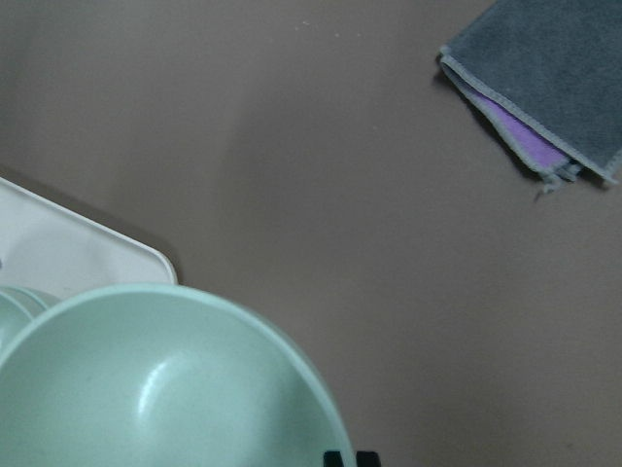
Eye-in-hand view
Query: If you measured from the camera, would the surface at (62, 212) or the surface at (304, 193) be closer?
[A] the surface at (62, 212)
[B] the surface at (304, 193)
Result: [B]
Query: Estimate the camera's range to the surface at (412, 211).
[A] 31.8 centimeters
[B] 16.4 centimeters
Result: [A]
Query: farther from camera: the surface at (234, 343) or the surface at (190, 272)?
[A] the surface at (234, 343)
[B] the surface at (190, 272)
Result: [B]
